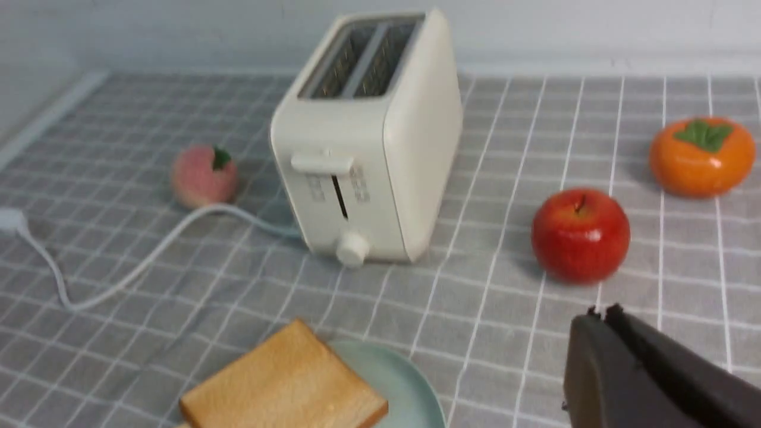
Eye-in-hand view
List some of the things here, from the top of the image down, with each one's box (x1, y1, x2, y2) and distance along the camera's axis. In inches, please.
white toaster: [270, 9, 463, 268], 17.3 in
orange persimmon: [649, 117, 756, 198], 19.4 in
pink peach: [171, 145, 237, 209], 25.1 in
red apple: [532, 188, 630, 285], 17.4 in
toasted bread slice: [180, 319, 388, 428], 16.8 in
light green plate: [329, 340, 446, 428], 16.9 in

